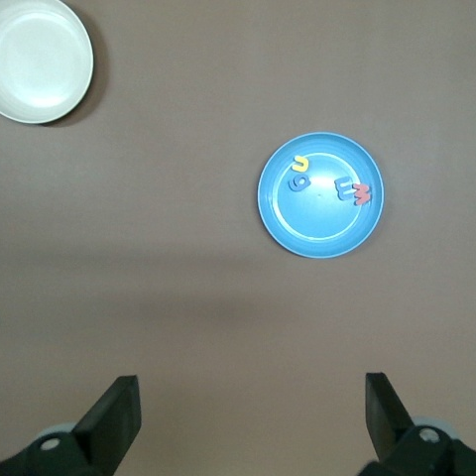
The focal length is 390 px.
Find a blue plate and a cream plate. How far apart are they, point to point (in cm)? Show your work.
Blue plate: at (321, 190), depth ≈ 62.3 cm
Cream plate: at (29, 49), depth ≈ 60.9 cm
Offset across the image ≈ 52.2 cm
Depth offset = 62.3 − 60.9 = 1.4 cm
Straight-line distance = √(offset across the image² + depth offset²) = √(52.2² + 1.4²) = 52.2 cm
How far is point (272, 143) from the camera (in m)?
0.622
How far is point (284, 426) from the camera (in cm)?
66.2
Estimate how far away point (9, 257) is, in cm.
64.9
